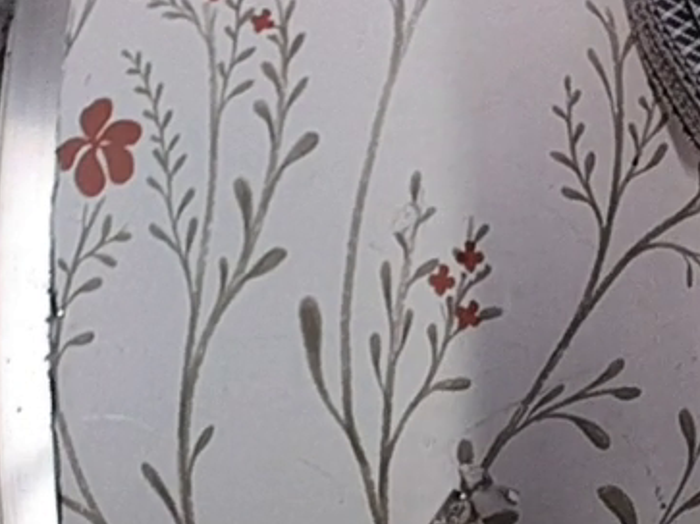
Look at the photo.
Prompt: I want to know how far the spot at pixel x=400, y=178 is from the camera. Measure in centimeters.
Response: about 10.1 centimeters

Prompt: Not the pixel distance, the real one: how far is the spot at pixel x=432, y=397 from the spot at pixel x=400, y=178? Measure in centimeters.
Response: about 3.4 centimeters

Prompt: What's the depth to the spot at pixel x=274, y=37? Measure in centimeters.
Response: about 10.3 centimeters

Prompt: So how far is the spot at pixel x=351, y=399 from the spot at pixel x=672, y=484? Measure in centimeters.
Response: about 5.6 centimeters

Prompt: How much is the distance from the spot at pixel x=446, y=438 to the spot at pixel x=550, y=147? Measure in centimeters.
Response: about 4.9 centimeters

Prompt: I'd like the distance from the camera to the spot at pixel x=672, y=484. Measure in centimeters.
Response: about 9.7 centimeters

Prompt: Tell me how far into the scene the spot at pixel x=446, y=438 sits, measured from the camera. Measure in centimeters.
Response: about 9.6 centimeters

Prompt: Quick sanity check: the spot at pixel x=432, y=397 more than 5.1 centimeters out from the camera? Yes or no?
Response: yes

